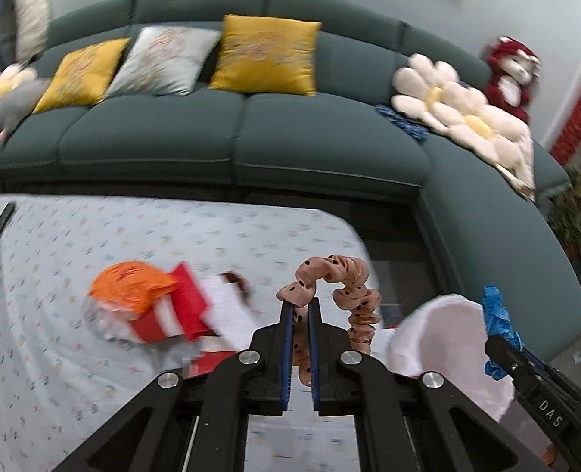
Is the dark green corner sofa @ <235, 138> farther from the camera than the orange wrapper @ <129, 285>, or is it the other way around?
The dark green corner sofa

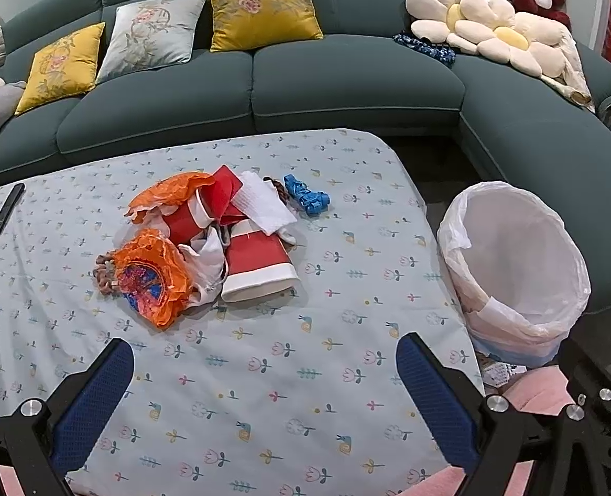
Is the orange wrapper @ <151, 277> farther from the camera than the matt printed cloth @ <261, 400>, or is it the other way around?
The orange wrapper

